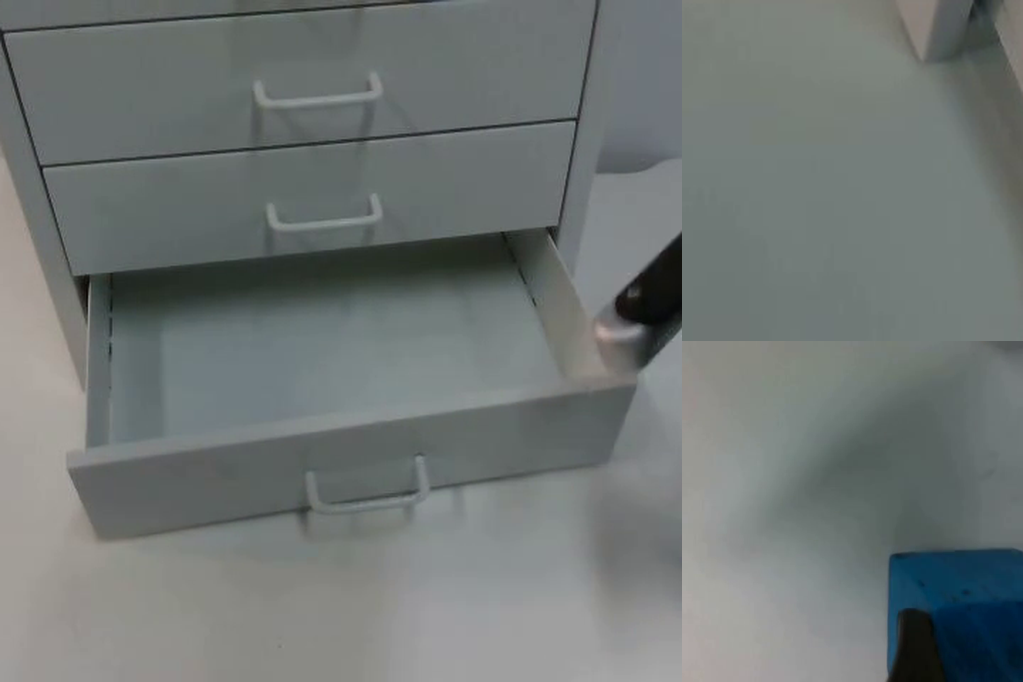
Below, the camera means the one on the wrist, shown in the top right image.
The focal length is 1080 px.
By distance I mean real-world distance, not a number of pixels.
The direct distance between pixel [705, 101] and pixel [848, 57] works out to 6.2 cm.
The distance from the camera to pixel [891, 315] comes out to 39.8 cm.
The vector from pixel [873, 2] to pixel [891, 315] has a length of 13.8 cm.
